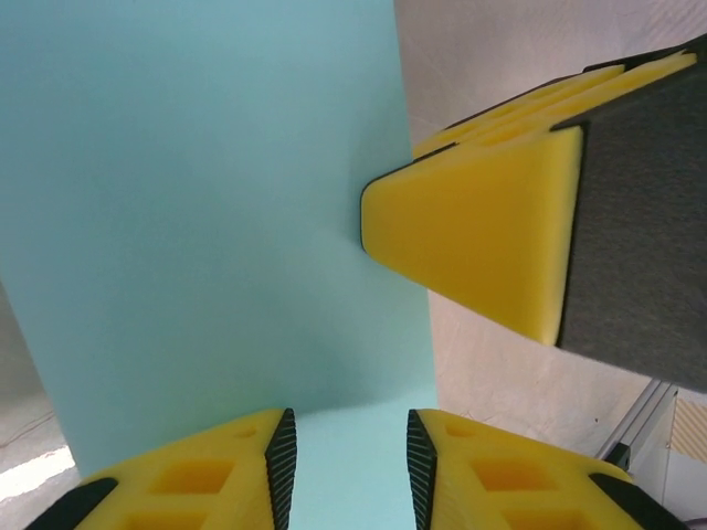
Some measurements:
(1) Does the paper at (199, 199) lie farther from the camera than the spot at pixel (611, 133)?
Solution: Yes
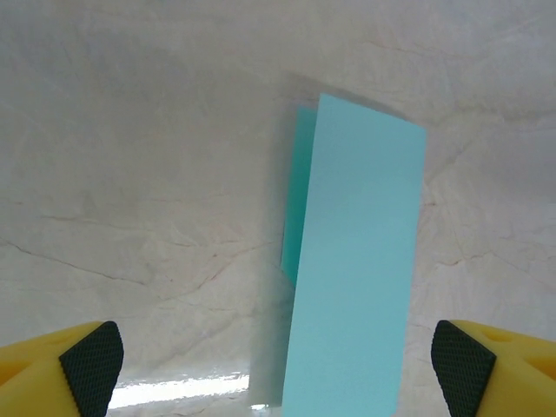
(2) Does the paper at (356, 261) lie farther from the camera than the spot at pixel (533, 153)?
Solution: No
